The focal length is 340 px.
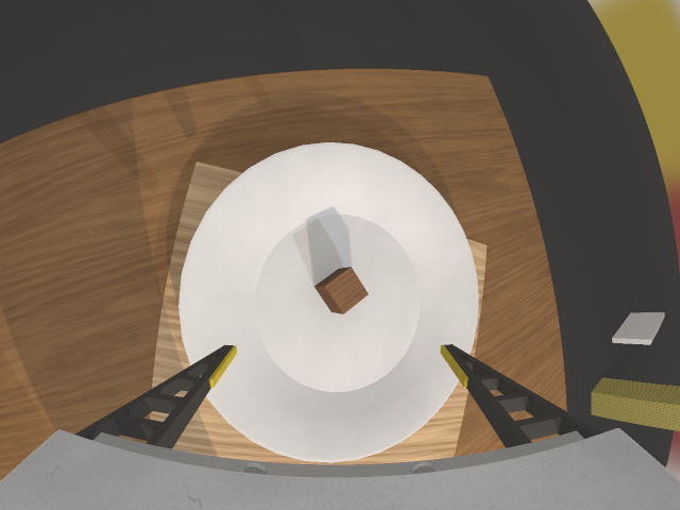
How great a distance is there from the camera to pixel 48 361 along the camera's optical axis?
0.504 feet

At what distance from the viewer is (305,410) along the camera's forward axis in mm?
207

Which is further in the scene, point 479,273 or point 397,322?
point 479,273

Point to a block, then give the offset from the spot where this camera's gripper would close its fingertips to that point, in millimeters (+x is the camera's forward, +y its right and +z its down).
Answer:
(341,290), offset (59, 2, -22)

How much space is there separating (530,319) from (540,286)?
0.040 m

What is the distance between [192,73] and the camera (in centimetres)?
81.9

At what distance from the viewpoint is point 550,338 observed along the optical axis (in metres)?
0.328

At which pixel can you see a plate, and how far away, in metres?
[287, 328], 0.215 metres

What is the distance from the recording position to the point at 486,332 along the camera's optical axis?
28.7cm

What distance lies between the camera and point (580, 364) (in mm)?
1401

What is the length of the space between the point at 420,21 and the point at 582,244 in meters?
1.372

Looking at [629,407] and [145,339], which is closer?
[145,339]

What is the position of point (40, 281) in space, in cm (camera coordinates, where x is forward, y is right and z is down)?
(15.8, -19.3, 1.7)

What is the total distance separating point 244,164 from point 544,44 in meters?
2.407

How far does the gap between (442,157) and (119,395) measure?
0.315m

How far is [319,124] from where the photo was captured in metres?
0.242

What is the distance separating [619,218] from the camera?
5.768 ft

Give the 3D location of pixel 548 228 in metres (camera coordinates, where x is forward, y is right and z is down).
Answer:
(1.347, 0.959, -0.120)

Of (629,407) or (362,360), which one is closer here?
(362,360)
